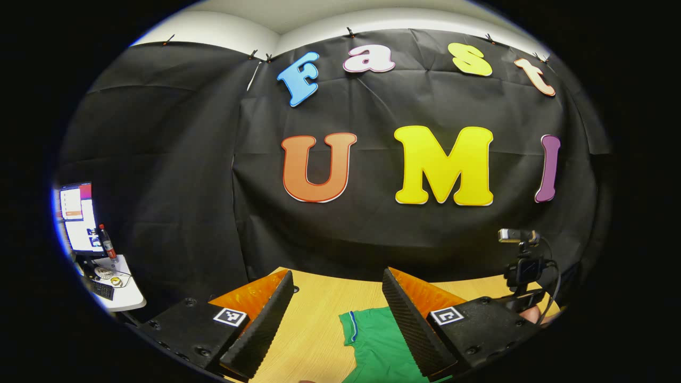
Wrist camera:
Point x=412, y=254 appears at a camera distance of 49.7 cm.
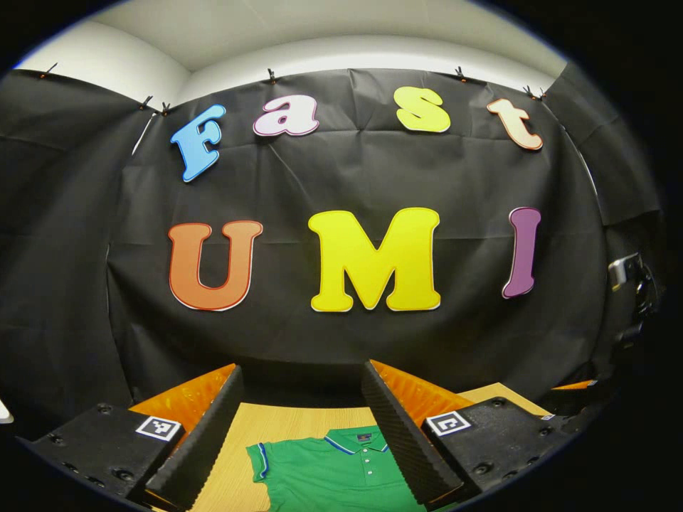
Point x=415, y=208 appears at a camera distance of 52.5 cm.
